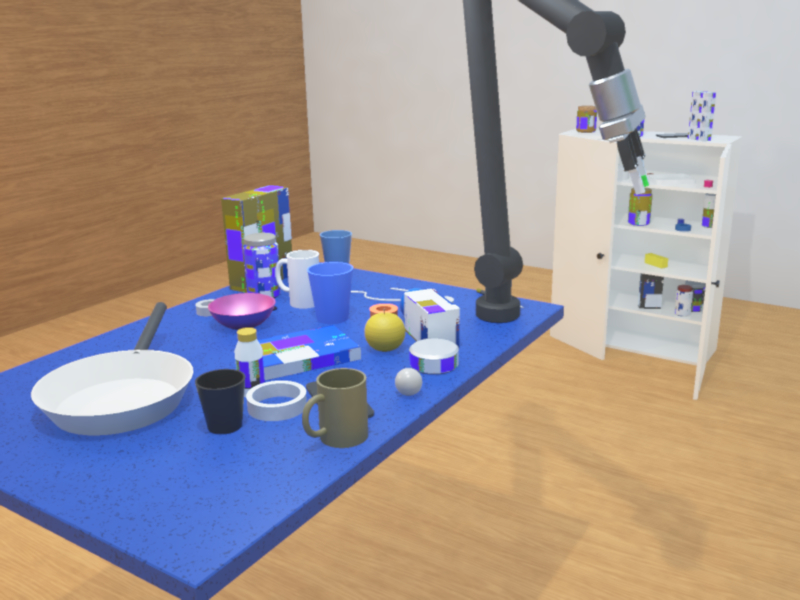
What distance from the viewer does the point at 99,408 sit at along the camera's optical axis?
1239mm

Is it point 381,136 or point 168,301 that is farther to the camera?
point 381,136

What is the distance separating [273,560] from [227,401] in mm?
1102

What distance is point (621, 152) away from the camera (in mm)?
1291

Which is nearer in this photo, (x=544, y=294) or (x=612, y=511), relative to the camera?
(x=612, y=511)

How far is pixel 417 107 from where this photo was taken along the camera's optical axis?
15.362ft

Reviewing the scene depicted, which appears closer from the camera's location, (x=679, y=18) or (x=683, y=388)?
(x=683, y=388)

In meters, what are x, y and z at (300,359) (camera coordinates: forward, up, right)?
(1.354, -0.102, -0.170)

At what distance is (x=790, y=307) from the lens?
12.551 ft

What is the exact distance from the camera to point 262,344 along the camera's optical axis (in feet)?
4.661

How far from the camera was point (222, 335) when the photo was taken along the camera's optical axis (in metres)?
1.533

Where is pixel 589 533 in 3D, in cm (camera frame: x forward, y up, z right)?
(217.4, -64.2, 52.1)

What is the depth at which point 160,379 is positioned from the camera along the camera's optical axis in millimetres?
1332

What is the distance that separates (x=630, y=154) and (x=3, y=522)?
2015 mm

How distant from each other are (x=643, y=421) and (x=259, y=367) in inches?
73.99

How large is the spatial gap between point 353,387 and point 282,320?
0.550 m

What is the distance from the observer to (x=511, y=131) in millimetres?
4387
